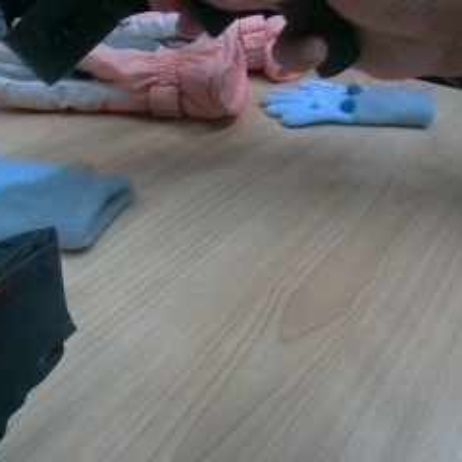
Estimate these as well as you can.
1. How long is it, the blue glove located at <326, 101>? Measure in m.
0.13 meters
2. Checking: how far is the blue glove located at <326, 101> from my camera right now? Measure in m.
0.34 meters
